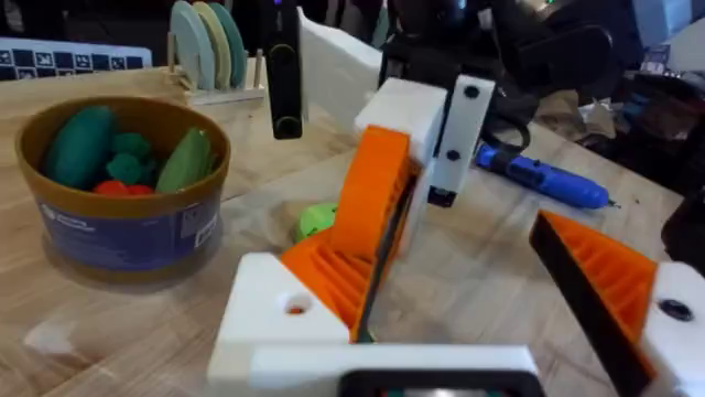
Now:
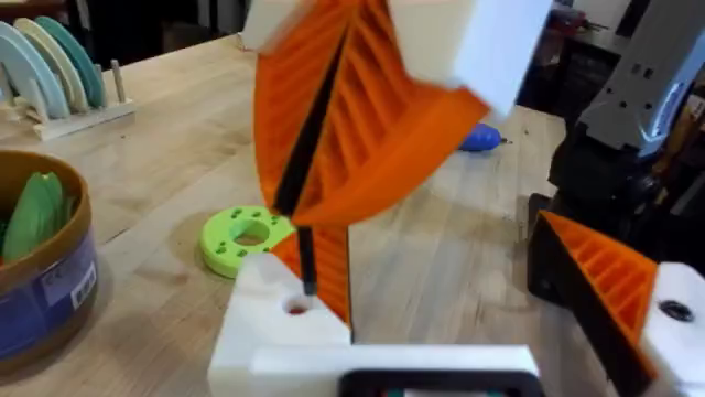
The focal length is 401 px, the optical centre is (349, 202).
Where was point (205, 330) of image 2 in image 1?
hidden
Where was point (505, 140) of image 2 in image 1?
[612, 203]
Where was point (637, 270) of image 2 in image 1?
on the gripper
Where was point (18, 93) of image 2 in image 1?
[178, 62]
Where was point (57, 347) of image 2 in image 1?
[171, 277]
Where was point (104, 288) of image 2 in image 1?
[216, 238]
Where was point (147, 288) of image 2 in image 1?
[248, 249]
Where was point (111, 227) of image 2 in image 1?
[228, 190]
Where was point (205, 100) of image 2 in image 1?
hidden
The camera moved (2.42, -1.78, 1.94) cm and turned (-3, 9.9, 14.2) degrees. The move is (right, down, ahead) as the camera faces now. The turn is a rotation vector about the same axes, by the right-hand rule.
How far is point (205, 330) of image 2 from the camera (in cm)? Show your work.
In image 1: hidden, so can't triangulate
Depth ≈ 31.9 cm
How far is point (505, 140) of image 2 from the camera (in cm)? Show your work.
In image 1: (612, 203)
Lens distortion: small
With the camera's turn undone = (612, 203) rotated by (3, -9.9, -14.2) degrees = (514, 132)
Disparity in x = 514 - 505 = 9 px, too small to triangulate
Depth ≈ 72.2 cm
